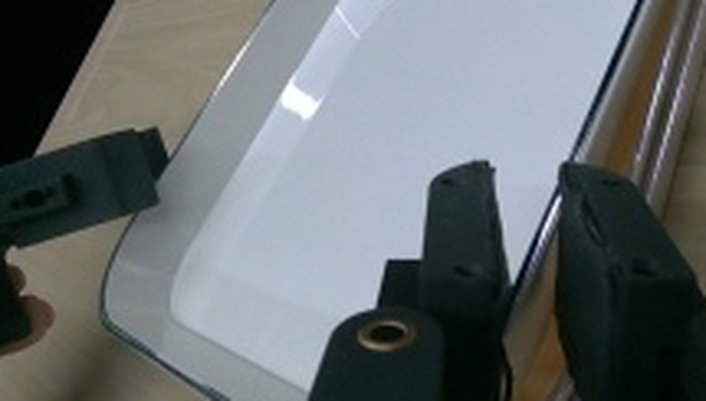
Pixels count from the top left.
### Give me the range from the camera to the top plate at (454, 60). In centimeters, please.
Approx. 19.6 centimeters.

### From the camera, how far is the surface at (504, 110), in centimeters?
Approx. 17.4 centimeters.

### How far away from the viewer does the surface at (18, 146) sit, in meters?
Approx. 0.549 meters.

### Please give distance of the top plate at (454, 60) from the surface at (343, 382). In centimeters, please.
Approx. 14.5 centimeters.

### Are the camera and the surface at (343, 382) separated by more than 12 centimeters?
No.

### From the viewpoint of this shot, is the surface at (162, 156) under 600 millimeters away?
Yes.

